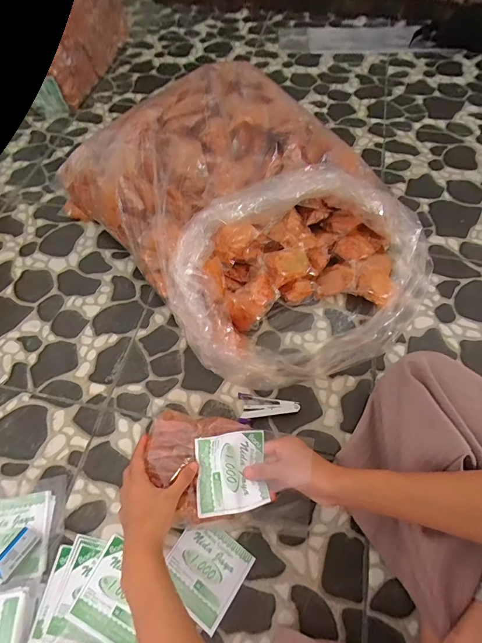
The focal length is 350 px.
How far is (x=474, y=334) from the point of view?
1.844ft

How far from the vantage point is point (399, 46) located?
2.789ft

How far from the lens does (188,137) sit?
1.838 feet

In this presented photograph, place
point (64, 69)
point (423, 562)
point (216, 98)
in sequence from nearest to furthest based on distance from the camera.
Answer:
point (423, 562), point (216, 98), point (64, 69)

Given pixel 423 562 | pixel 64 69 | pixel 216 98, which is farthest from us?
pixel 64 69

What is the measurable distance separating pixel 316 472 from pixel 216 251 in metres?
0.36

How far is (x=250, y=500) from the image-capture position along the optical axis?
411 millimetres

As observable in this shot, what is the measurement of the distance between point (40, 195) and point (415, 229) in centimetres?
73.2

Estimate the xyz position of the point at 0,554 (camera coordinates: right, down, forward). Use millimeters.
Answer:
(-298, 288, 428)

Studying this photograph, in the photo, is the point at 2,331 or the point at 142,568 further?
the point at 2,331

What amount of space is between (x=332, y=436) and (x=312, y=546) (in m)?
0.14

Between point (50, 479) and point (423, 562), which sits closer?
point (423, 562)

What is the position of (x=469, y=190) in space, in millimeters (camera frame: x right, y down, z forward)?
(463, -265, 701)

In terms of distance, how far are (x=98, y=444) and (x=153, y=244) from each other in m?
0.31

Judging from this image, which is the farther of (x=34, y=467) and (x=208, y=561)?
(x=34, y=467)

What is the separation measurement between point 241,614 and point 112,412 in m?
0.31

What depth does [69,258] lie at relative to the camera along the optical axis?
66.5cm

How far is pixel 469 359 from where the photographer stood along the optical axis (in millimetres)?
548

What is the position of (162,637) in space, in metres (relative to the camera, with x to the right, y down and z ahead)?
(-0.060, 0.242, 0.265)

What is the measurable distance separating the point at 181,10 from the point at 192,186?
2.834 ft

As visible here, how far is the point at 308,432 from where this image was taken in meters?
0.51

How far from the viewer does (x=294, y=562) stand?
1.411ft

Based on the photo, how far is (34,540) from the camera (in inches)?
16.98
